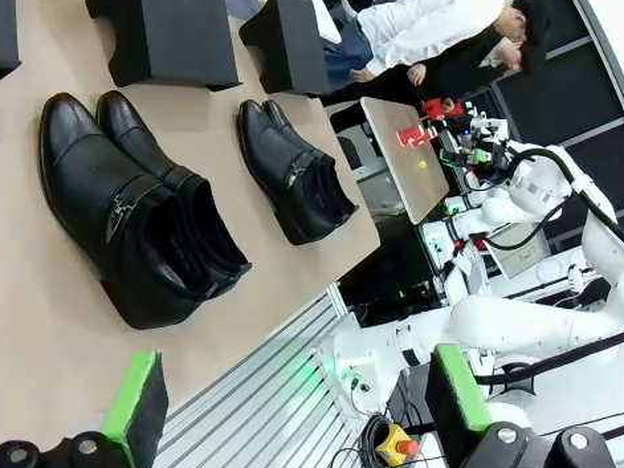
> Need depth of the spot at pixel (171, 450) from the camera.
Somewhere near 61.1 cm.
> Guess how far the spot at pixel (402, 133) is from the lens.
It's 230.9 cm away.
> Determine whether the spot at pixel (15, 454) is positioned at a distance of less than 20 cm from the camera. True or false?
True
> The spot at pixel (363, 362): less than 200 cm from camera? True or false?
True
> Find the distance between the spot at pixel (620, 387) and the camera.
Approximately 287.0 cm.
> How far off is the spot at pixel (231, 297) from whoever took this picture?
Roughly 63.4 cm.
